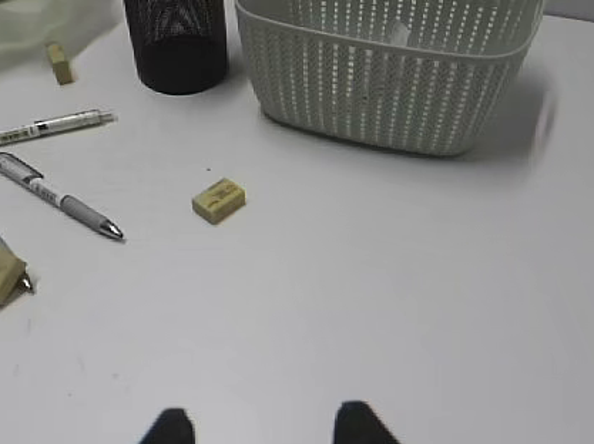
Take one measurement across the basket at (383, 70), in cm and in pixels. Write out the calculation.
Real span ~ 18.4 cm
Opposite edges: (249, 78), (514, 78)
Span in pixels = 514 - 249 = 265 px
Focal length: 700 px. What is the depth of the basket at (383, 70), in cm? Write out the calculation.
Distance = focal length * real span / span in pixels = 700 * 18.4 / 265 = 48.6 cm
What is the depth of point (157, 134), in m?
0.535
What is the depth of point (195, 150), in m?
0.523
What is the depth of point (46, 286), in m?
0.443
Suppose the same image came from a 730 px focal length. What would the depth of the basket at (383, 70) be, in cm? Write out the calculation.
Distance = focal length * real span / span in pixels = 730 * 18.4 / 265 = 50.7 cm
